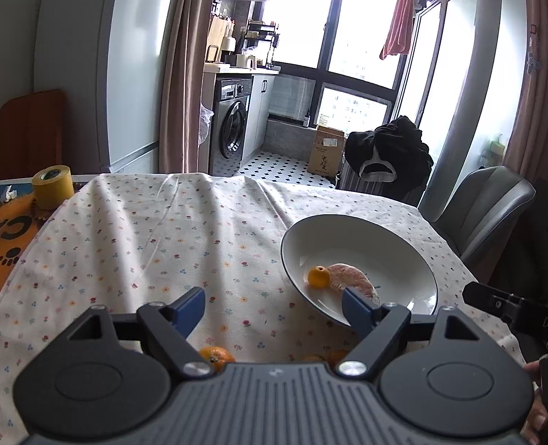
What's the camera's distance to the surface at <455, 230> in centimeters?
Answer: 102.3 cm
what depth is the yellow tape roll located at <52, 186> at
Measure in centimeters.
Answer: 30.7 cm
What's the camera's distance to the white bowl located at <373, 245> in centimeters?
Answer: 34.9 cm
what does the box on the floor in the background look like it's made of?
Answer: It looks like brown cardboard.
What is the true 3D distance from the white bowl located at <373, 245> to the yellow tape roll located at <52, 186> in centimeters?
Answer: 49.5 cm
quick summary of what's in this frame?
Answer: A black gripper over a table with a speckled white cloth and a round white dish, in a room with large windows and a front-loading washer at the back.
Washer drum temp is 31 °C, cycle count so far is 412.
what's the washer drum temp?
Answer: 31 °C
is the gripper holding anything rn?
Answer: Nothing that I can see
